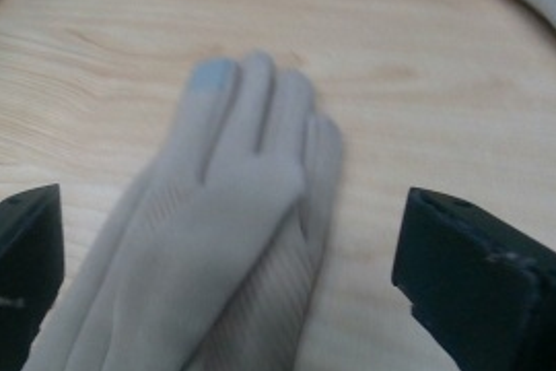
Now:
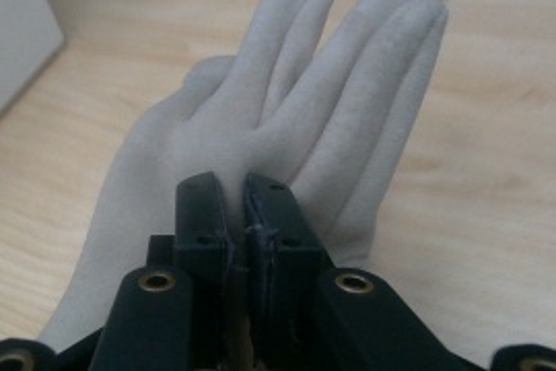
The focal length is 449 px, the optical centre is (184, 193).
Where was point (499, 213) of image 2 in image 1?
[483, 117]
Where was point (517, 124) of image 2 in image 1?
[500, 28]
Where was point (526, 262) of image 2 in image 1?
[514, 165]
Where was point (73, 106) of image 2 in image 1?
[18, 41]
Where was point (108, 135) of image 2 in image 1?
[56, 67]
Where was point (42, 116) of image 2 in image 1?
out of view
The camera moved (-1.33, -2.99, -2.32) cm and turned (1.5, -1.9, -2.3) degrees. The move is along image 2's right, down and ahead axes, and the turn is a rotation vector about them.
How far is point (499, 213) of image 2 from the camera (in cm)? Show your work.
Match in image 1: (483, 117)
Lens distortion: small
With the camera's turn undone = (483, 117) rotated by (-1.5, 1.9, 2.3) degrees = (506, 140)
Shift in y = 140 − 213 = -73 px
Pixels from centre = 140 − 193 = -53 px
Depth = (focal length × move down − pixels from centre × move ahead) / shift = (449 × (-2.99) − (-53) × (-2.32)) / (-73) = (-1342.51 − 122.96) / (-73) = -1465.47 / (-73) = 20.1 cm
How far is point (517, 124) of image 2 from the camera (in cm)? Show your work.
Match in image 1: (500, 28)
Lens distortion: small
With the camera's turn undone = (500, 28) rotated by (-1.5, 1.9, 2.3) degrees = (526, 51)
Shift in y = 51 − 124 = -73 px
Pixels from centre = 51 − 193 = -142 px
Depth = (focal length × move down − pixels from centre × move ahead) / shift = (449 × (-2.99) − (-142) × (-2.32)) / (-73) = (-1342.51 − 329.44) / (-73) = -1671.95 / (-73) = 22.9 cm
